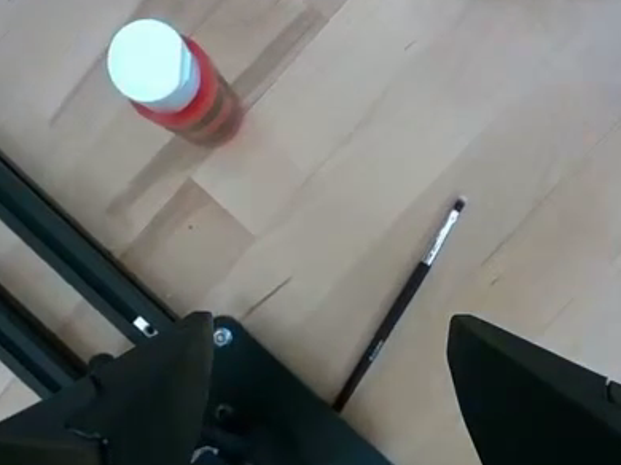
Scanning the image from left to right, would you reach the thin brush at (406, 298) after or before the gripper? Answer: after
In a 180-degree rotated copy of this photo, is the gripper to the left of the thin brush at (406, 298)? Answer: no
